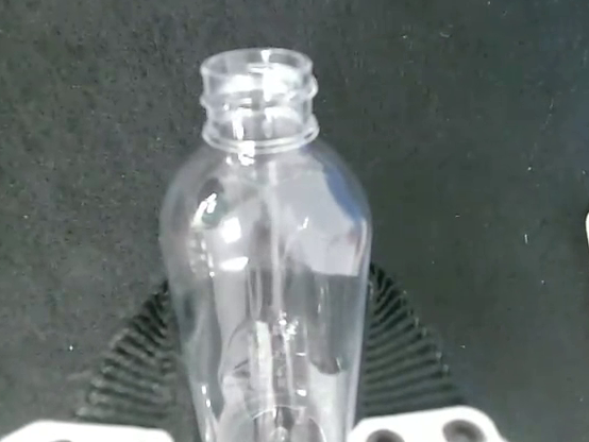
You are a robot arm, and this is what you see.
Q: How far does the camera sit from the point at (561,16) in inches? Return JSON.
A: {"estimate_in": 7.1}
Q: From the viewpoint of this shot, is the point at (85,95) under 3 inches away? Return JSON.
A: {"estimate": false}
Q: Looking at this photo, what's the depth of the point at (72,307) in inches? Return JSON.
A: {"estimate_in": 7.0}
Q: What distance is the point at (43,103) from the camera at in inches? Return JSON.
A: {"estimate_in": 6.5}
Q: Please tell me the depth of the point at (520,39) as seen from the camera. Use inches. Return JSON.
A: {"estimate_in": 7.1}
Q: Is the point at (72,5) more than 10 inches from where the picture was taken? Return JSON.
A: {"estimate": false}
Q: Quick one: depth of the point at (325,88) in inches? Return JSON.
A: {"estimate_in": 6.9}
